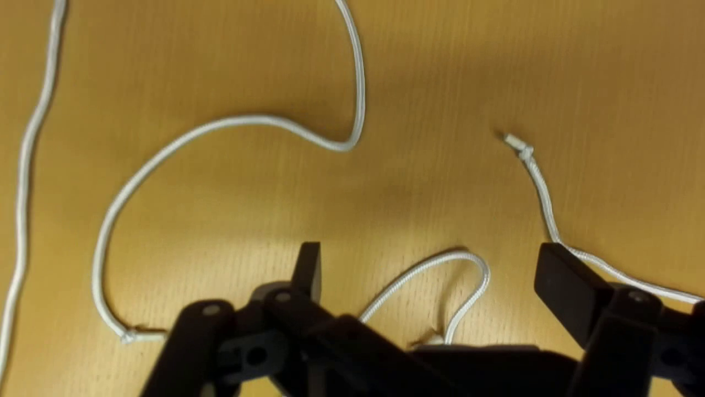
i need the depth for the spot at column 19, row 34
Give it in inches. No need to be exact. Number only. 12
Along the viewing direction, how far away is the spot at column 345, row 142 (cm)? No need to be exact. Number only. 31
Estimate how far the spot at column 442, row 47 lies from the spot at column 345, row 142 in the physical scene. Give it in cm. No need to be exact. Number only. 10
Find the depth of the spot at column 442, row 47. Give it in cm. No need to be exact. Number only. 31
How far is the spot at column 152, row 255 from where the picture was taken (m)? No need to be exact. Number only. 0.30
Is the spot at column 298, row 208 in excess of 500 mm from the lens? No.
